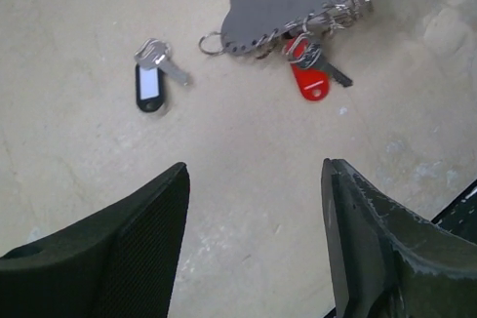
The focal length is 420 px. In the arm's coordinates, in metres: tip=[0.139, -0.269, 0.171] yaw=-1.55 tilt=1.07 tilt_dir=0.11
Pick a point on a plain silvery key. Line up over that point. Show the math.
Plain silvery key: at (312, 59)
Where the gripper would land: (305, 179)
Offset right in the picture ≈ 0.007 m
Offset up in the picture ≈ 0.085 m
Picture right, in the arm's axes = (cos(yaw), sin(yaw)) = (cos(-1.55), sin(-1.55)) = (0.021, -1.000)
Picture up, in the arm's axes = (-sin(yaw), cos(yaw)) = (1.000, 0.021)
Move = offset right * picture right + offset up * picture up = 0.007 * (0.021, -1.000) + 0.085 * (1.000, 0.021) = (0.085, -0.005) m
Target = tip + move = (0.139, -0.269) + (0.085, -0.005) = (0.224, -0.274) m
Length of the move = sqrt(0.085^2 + (-0.005)^2) = 0.085 m
Already lined up (within 0.02 m)? 0.085 >= 0.02, so no
